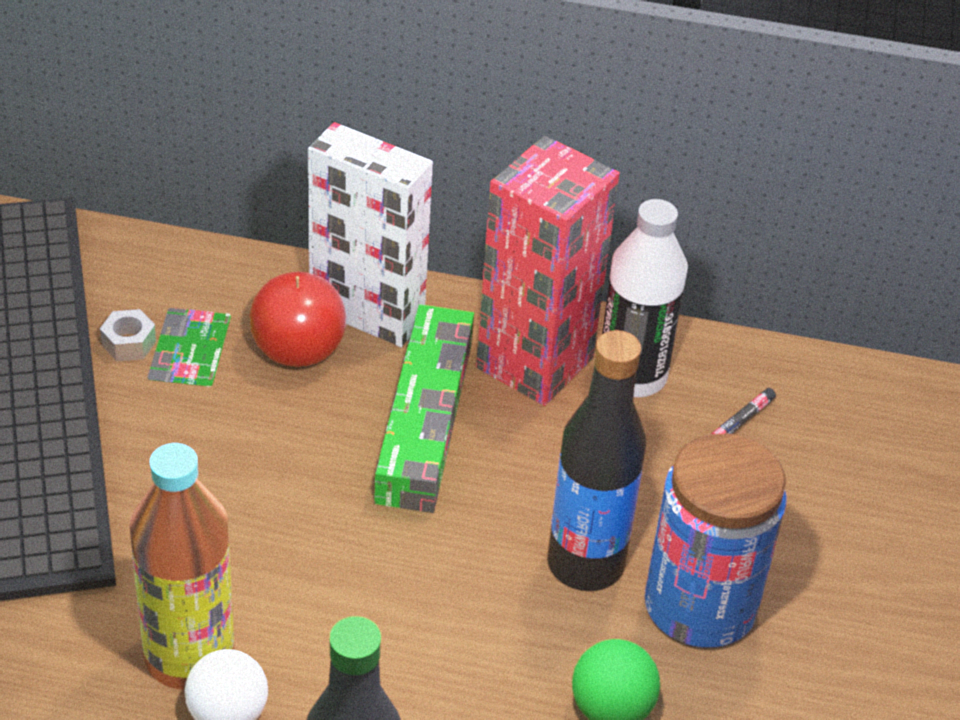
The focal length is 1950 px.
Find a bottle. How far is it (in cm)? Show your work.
Location: (180, 568)
Opposite edges: (134, 569), (229, 563)
Apparent size = √((229 - 134)² + (569 - 563)²) = 95 px
True size ≈ 6.3 cm
Distance from the camera = focal length × true size / apparent size = 1950 × 6.3 / 95 = 129.3 cm
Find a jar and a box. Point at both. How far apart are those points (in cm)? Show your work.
Jar: at (715, 539), depth ≈ 134.4 cm
Box: at (545, 268), depth ≈ 150.2 cm
Gap in the image plane ≈ 22.4 cm
Depth gap = 150.2 - 134.4 = 15.8 cm
Total distance = √(gap in the image plane² + depth gap²) = √(22.4² + 15.8²) = 27.4 cm
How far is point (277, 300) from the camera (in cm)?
157.1
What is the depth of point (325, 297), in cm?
157.9
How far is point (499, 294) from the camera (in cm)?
155.3
